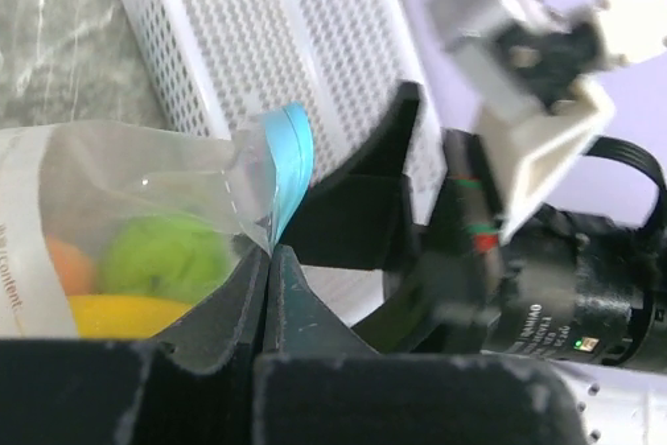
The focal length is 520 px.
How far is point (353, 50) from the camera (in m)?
0.518
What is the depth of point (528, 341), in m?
0.184
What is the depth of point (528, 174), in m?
0.156
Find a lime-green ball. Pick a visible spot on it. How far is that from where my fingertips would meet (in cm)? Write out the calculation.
Where the fingertips would meet: at (274, 255), depth ≈ 14.9 cm
Lime-green ball: at (172, 256), depth ≈ 24.5 cm
Ahead = object depth - fingertip depth = 24.5 - 14.9 = 9.6 cm
Right of the fingertips ≈ -5.2 cm
Down from the fingertips ≈ 1.2 cm
Total distance = √(ahead² + right² + down²) = √(9.6² + (-5.2)² + 1.2²) = 11.0 cm
